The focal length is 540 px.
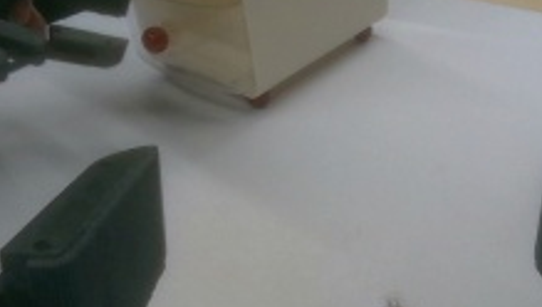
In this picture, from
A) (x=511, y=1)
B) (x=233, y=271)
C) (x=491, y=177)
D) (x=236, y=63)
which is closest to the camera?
(x=233, y=271)

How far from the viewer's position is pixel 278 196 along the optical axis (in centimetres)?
29.3

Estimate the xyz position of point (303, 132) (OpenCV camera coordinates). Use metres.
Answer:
(0.021, -0.013, 0.340)

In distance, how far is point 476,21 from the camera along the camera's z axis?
1.453ft

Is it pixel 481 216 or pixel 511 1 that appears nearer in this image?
pixel 481 216

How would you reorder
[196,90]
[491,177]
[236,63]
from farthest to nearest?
[196,90] > [236,63] > [491,177]

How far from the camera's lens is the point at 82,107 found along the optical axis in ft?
1.317

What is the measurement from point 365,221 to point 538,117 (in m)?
0.140

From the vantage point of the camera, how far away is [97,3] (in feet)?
1.079

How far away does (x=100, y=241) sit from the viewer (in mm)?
75

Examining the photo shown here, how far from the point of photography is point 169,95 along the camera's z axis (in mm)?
402

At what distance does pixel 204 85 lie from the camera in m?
0.407

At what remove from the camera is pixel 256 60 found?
0.339m

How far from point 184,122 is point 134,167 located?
0.914 feet

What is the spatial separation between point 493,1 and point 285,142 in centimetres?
30.7

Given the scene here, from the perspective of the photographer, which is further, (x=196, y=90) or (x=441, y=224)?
(x=196, y=90)

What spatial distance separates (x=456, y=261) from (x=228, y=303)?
10.4 centimetres

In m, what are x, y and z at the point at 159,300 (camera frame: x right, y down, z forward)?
(-0.049, 0.066, 0.245)

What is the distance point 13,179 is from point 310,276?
0.202m

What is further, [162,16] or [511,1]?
[511,1]

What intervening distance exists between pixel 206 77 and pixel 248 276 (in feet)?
0.553

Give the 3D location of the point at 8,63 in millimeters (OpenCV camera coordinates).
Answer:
(-134, -47, 282)

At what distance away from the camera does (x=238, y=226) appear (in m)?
0.277
